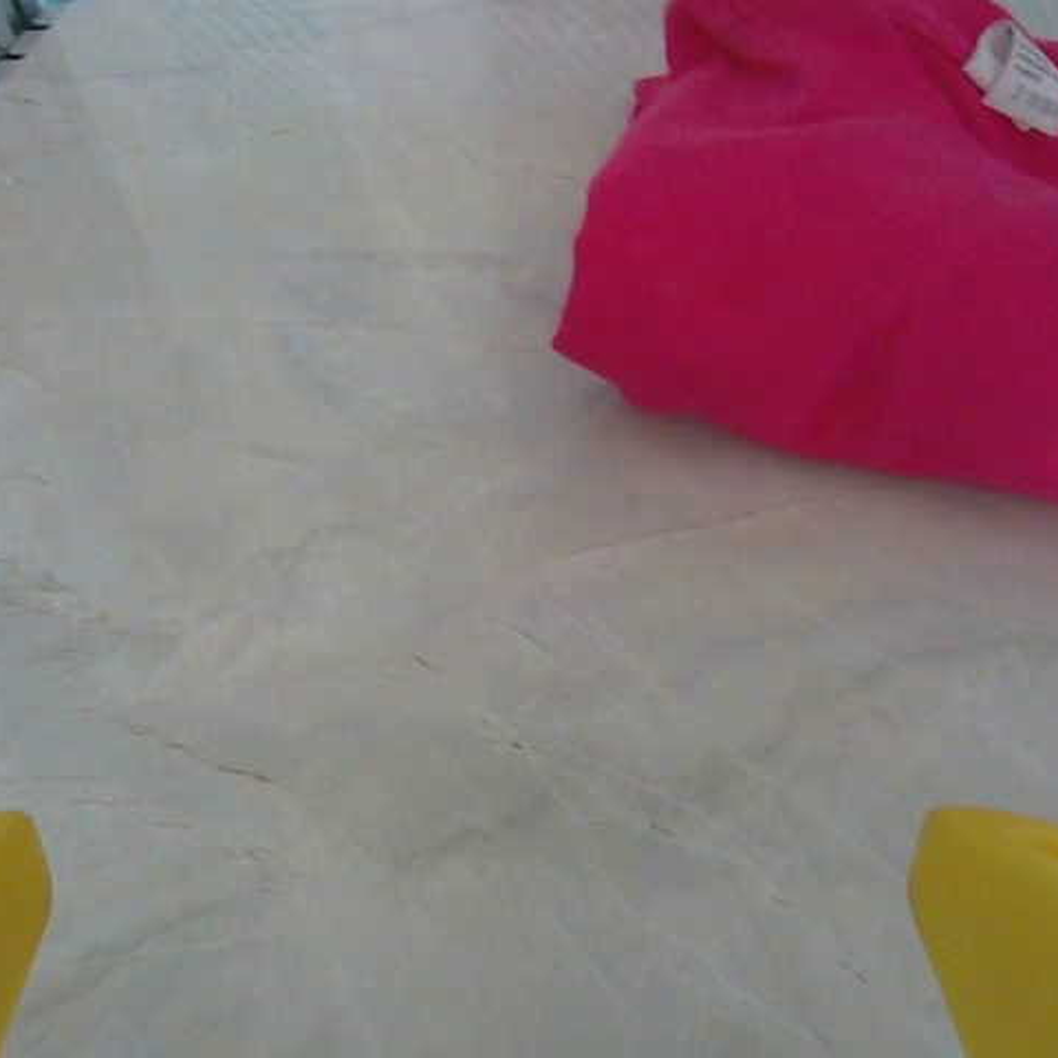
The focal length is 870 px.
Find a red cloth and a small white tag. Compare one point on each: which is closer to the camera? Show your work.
Red cloth: pixel (838, 263), depth ≈ 18.3 cm
Small white tag: pixel (1028, 89), depth ≈ 21.7 cm
Compare the depths: 18.3 < 21.7
Closer to the camera: red cloth
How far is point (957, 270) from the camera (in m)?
0.176
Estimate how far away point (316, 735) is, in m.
0.180
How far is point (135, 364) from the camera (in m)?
0.251
